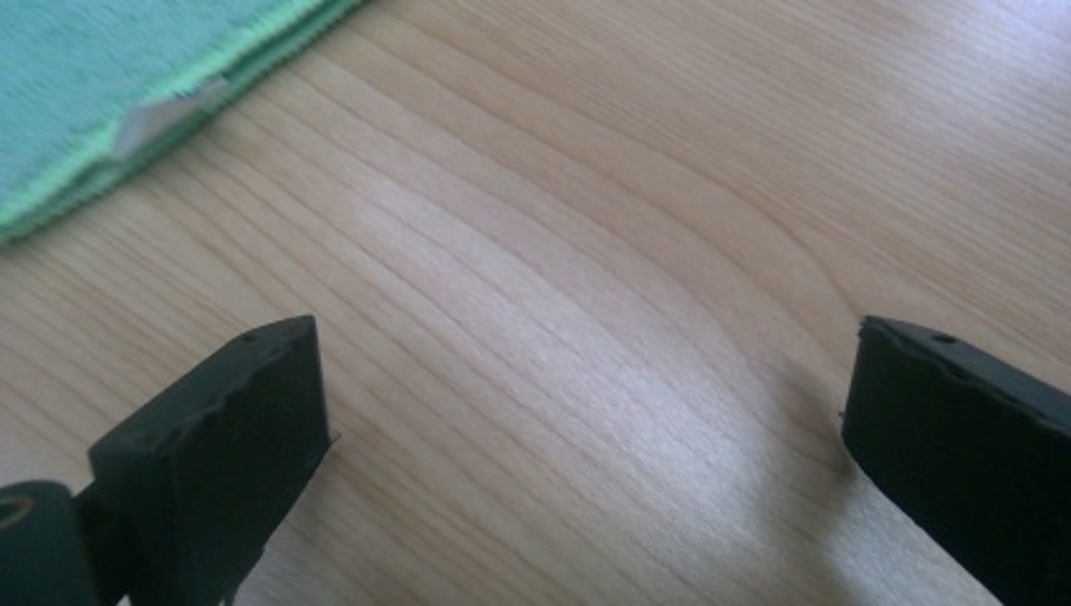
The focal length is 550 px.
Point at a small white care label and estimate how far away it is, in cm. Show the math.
Location: (155, 117)
Edge pixels: (115, 144), (209, 81)
Size in the image = sqrt((209 - 115)^2 + (144 - 81)^2) = 113 px
Physical size ≈ 2.5 cm
Depth = focal length * physical size / size in the image = 550 * 2.5 / 113 = 12.2 cm
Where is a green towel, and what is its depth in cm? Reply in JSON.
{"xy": [102, 56], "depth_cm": 13.6}
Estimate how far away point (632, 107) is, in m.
0.132
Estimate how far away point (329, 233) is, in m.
0.120
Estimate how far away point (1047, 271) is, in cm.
11.4
